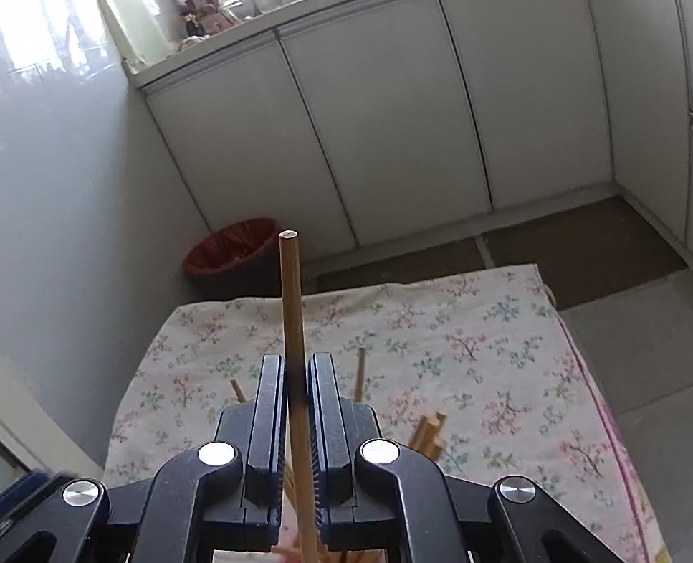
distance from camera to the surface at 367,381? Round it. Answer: approximately 54 cm
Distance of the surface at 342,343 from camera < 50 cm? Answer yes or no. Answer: no
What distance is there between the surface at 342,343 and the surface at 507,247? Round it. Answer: approximately 74 cm
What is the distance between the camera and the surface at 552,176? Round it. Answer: approximately 112 cm
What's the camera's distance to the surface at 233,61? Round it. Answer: approximately 95 cm
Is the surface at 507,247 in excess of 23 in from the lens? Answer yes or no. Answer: yes
